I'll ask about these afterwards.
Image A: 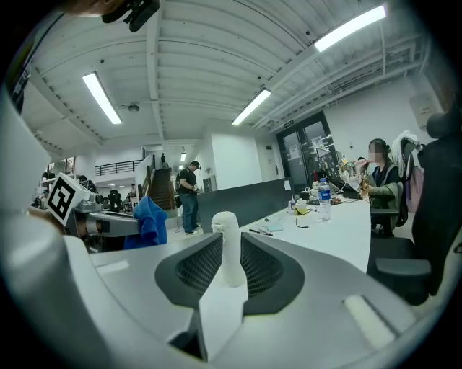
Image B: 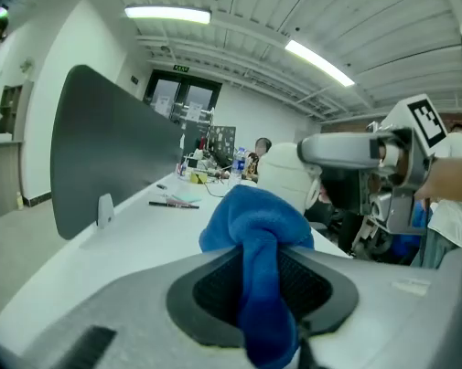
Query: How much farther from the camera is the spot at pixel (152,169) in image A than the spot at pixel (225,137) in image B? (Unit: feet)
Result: 12.2 ft
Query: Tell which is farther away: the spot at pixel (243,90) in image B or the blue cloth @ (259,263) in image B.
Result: the spot at pixel (243,90) in image B
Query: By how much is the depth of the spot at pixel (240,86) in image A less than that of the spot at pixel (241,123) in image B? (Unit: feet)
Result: 5.2 ft
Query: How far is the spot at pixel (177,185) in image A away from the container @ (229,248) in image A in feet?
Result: ~8.5 ft
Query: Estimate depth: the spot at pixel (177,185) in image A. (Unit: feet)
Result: ~8.2 ft
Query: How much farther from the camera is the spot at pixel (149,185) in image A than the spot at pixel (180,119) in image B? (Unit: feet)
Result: 4.8 ft
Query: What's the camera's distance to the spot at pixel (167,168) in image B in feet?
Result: ~2.2 ft
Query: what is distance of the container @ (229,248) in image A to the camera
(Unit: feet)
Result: ~0.8 ft
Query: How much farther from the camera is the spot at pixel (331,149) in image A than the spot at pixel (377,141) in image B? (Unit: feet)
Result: 7.6 ft
